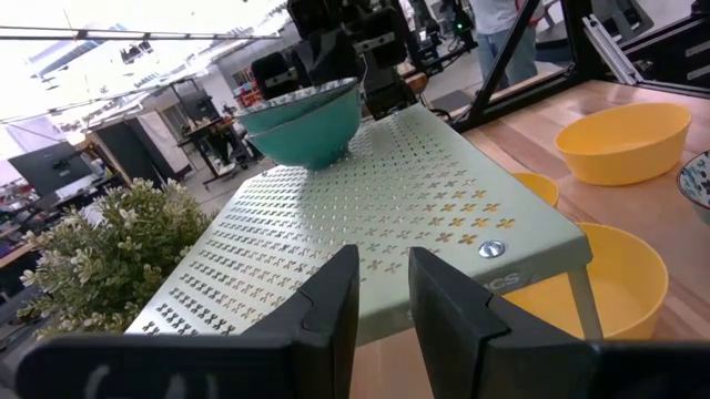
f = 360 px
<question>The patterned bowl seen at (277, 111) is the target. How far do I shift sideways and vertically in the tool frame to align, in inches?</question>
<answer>It's 3.0 in left and 1.0 in up in the gripper's frame.</answer>
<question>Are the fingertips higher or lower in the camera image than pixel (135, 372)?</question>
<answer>In the camera image, the fingertips appear higher than pixel (135, 372).</answer>
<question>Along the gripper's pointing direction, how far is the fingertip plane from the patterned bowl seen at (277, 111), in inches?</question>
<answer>Estimated 8.1 in.</answer>
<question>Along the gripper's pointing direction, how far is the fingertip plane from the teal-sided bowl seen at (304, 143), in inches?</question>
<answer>Estimated 8.2 in.</answer>
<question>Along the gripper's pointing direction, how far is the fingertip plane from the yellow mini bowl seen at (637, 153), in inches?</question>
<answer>Estimated 9.3 in.</answer>
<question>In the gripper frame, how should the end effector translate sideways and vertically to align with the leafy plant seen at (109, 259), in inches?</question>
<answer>The sideways and vertical offset from the gripper's axis to the leafy plant seen at (109, 259) is 9.0 in left and 3.9 in down.</answer>
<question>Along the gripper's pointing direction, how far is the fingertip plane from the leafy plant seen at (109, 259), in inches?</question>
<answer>Estimated 7.0 in.</answer>
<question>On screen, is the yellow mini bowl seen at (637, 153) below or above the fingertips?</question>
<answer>The yellow mini bowl seen at (637, 153) appears above the fingertips in the picture.</answer>
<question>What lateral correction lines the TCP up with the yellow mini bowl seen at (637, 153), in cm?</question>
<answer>Just about 25.2 cm right.</answer>
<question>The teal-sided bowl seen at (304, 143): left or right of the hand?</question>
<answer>Left, as far as I can tell.</answer>
